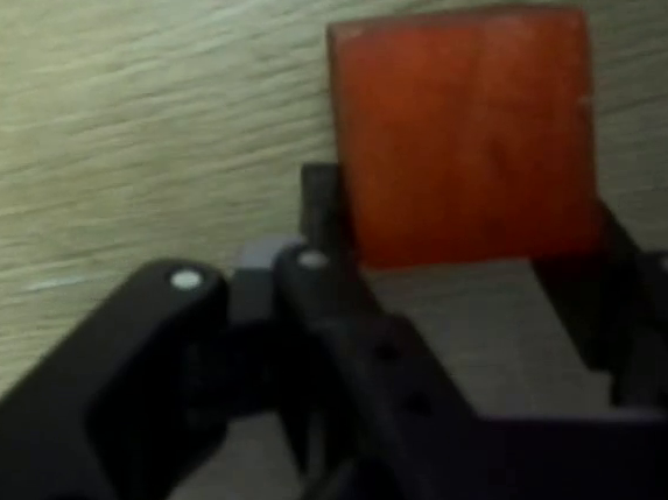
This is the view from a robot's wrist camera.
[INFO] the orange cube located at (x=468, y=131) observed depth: 13.9cm.
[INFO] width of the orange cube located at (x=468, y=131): 4.1cm.
